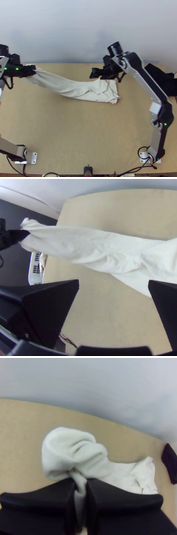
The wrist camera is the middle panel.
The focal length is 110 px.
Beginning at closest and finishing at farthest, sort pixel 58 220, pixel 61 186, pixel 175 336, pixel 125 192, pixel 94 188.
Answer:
pixel 175 336, pixel 125 192, pixel 94 188, pixel 61 186, pixel 58 220

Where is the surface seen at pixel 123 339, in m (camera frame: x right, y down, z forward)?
(0.101, 0.249, 0.311)

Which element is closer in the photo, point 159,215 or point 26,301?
point 26,301

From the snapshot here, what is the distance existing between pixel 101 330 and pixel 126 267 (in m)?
0.260

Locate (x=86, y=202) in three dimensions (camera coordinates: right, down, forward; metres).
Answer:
(-0.024, -0.313, 0.486)

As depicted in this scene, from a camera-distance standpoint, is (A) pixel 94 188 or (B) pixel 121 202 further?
(A) pixel 94 188

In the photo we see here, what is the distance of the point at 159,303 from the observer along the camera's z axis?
0.077 metres

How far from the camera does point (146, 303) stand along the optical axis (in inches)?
10.63

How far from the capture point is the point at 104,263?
0.334 meters

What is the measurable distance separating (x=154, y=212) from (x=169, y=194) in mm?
83

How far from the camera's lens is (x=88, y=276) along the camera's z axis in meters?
0.430

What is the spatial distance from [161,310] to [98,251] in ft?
0.891

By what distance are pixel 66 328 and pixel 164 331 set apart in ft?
1.577

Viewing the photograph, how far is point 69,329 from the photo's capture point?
528 mm

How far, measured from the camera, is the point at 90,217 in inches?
17.71

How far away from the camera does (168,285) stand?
6.5 centimetres

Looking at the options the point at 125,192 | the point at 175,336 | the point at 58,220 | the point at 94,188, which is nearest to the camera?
the point at 175,336

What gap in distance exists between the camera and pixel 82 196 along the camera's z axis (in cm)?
52.1

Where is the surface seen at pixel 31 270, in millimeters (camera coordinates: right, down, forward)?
(-592, 44, 1066)

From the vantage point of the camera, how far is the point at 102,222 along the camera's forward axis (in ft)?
1.311

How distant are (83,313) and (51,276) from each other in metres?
0.314

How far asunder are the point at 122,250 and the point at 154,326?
243 millimetres

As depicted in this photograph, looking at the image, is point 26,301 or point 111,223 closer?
point 26,301
